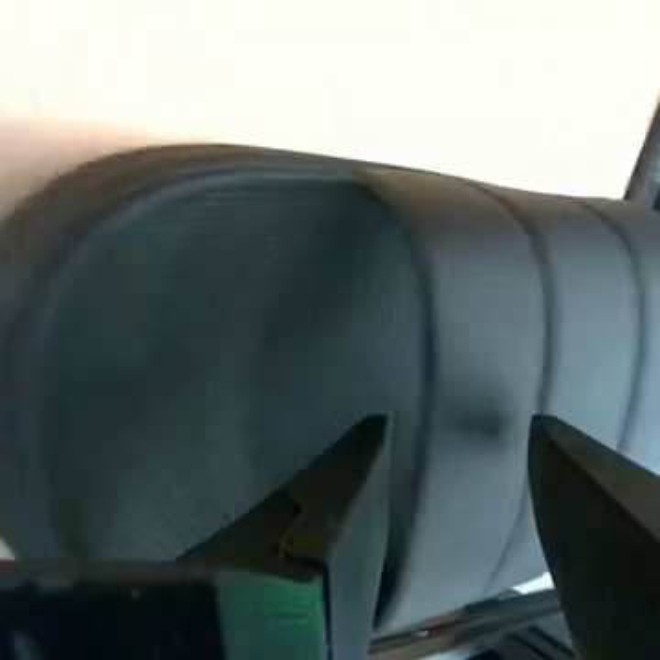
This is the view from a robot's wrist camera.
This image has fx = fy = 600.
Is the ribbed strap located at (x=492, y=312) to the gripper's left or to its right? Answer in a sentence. Measured against the claw, the ribbed strap located at (x=492, y=312) lies right.
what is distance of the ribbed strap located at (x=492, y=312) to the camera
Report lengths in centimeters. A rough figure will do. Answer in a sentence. The ribbed strap located at (x=492, y=312) lies at roughly 11 cm from the camera.
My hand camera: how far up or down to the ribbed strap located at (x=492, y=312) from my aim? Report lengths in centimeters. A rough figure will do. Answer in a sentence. In the gripper's frame, the ribbed strap located at (x=492, y=312)'s up/down displacement from the approach line is 2 cm up.
